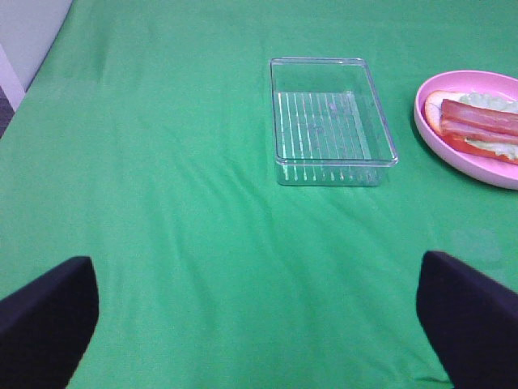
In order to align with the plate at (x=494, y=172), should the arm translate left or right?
Easy: right.

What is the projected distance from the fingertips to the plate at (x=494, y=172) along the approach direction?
32.2 cm ahead.

